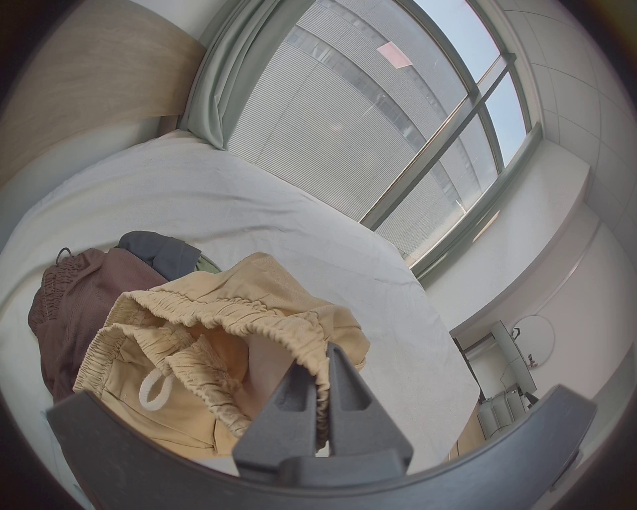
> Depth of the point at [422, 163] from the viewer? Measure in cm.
116.9 centimeters
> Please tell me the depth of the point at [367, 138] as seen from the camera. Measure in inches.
42.4 inches
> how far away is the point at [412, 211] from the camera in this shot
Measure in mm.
1480 millimeters
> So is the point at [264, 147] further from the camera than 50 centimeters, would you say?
Yep
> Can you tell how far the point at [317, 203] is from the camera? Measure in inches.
42.3 inches
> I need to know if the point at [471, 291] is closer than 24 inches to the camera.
Nope
